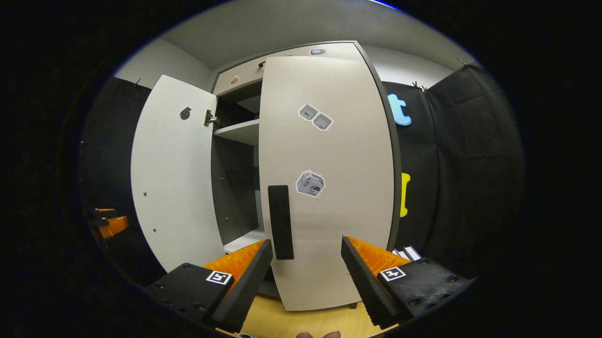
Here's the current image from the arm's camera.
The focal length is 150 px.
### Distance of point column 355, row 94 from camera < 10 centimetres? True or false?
False.

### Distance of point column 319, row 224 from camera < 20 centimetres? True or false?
False.

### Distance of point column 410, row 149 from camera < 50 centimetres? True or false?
False.

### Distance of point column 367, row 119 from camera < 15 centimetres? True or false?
False.

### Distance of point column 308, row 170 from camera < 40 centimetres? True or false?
True.

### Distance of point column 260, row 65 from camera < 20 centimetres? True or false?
False.

